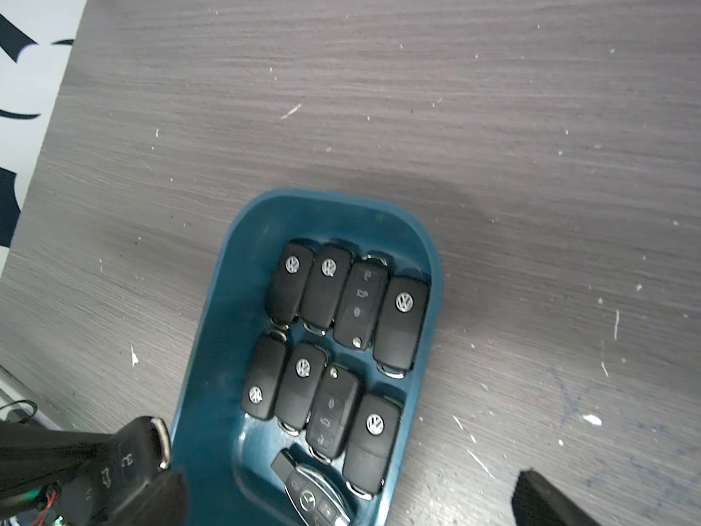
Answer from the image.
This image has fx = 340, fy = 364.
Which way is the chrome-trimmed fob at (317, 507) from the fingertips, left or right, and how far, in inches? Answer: From here, 1.3 inches to the left.
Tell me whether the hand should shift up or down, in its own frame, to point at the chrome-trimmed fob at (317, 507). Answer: You'd move down.
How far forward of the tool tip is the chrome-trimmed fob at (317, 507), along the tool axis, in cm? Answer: About 9.7 centimeters along the axis.
